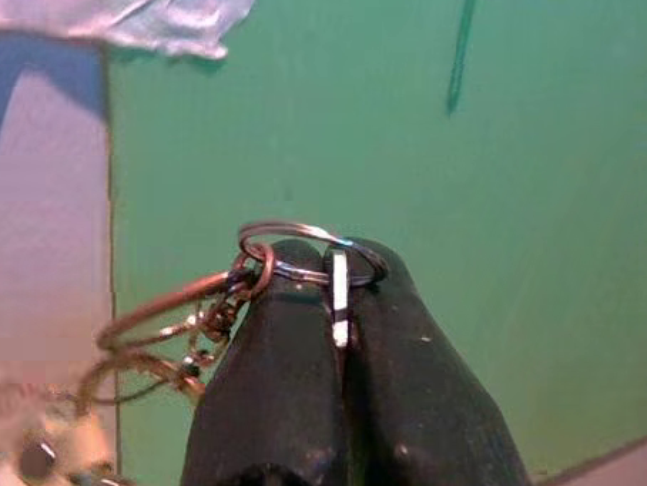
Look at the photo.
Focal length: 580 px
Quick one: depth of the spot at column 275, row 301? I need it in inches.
roughly 3.0 in

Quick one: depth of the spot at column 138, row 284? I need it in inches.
roughly 6.6 in

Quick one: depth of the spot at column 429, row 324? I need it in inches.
roughly 3.0 in

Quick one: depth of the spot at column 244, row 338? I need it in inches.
roughly 2.8 in

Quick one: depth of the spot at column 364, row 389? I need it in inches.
roughly 2.7 in

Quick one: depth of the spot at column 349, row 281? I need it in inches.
roughly 3.3 in

